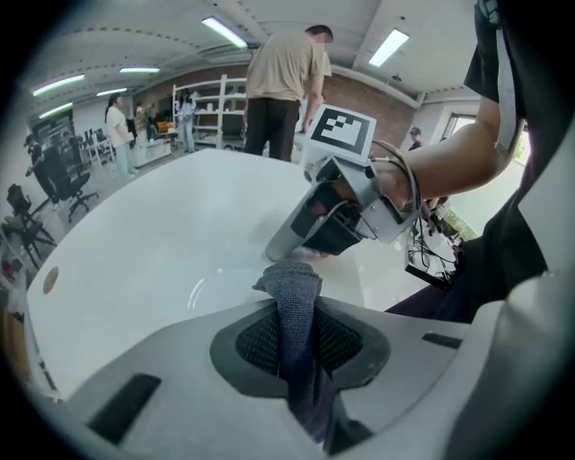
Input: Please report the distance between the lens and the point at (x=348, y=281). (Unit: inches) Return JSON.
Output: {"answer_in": 7.6}
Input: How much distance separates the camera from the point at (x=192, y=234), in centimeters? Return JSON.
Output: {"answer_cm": 19.8}
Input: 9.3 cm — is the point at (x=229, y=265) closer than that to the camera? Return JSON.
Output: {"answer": false}
